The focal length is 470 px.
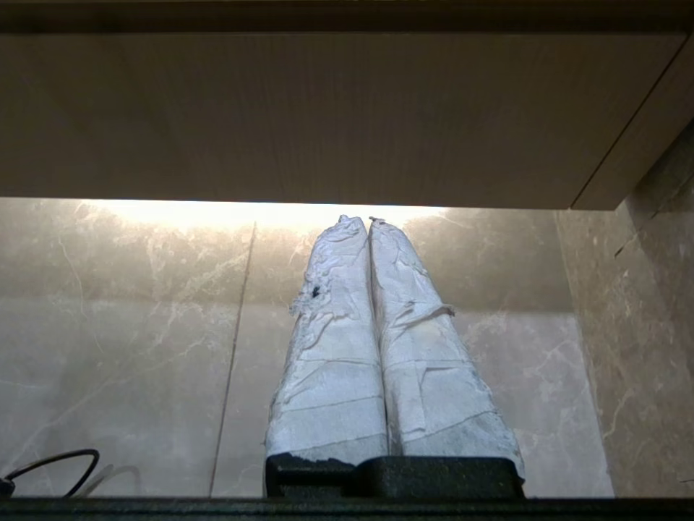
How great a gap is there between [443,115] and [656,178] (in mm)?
283

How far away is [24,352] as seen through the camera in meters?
0.767

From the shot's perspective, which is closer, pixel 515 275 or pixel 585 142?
pixel 585 142

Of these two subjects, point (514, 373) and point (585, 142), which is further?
point (514, 373)

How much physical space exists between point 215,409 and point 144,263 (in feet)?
1.018

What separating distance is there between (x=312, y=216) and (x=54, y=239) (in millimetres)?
501

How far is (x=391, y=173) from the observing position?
60.1cm

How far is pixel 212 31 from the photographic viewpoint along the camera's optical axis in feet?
1.436

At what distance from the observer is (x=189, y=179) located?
61.9 centimetres

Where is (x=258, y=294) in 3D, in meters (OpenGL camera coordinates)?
(-0.157, -0.060, -0.817)

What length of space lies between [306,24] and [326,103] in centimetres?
9.0

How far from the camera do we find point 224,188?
2.089ft

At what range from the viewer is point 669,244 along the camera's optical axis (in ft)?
1.834

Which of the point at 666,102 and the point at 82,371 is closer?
the point at 666,102

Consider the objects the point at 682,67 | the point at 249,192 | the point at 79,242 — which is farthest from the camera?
the point at 79,242

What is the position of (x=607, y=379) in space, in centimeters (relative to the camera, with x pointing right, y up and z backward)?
(37.2, -17.0, -68.5)

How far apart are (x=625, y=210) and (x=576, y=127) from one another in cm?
18.9

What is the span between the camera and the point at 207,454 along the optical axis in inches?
27.11

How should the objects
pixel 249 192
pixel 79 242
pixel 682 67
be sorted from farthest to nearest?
pixel 79 242
pixel 249 192
pixel 682 67

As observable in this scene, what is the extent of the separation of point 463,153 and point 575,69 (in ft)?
0.467

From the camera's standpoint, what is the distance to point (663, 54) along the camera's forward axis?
17.51 inches

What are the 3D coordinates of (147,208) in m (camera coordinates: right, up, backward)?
(-0.395, 0.104, -0.908)

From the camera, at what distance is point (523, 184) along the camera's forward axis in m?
0.607
